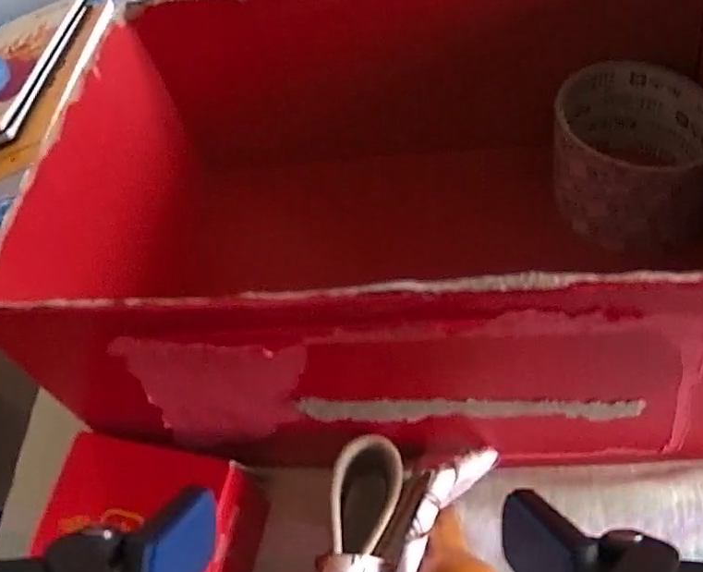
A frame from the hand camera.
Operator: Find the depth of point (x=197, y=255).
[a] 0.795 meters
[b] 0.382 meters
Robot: [b]
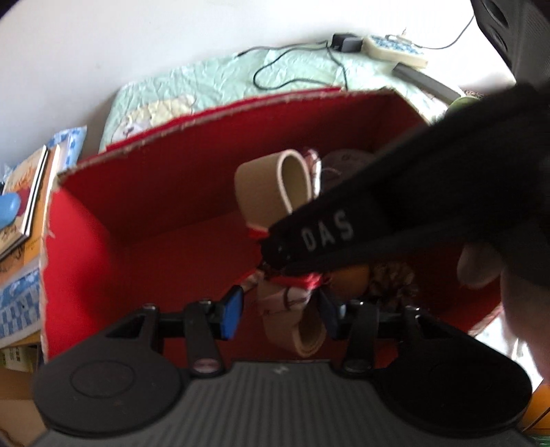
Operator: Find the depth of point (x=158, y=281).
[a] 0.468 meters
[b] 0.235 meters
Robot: [b]
